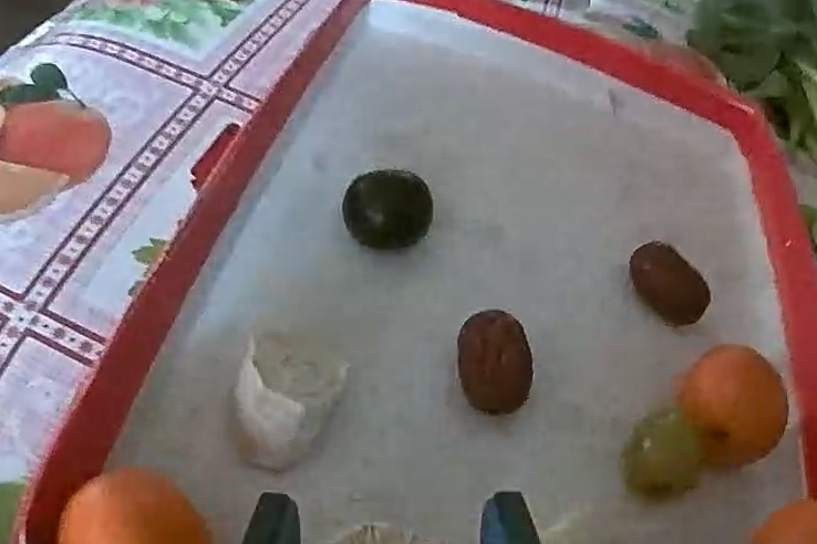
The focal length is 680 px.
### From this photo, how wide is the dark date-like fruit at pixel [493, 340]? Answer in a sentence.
The true width of the dark date-like fruit at pixel [493, 340] is 2.1 cm.

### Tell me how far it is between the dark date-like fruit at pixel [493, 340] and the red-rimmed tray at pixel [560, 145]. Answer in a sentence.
Taking depth into account, the dark date-like fruit at pixel [493, 340] and the red-rimmed tray at pixel [560, 145] are 12.7 cm apart.

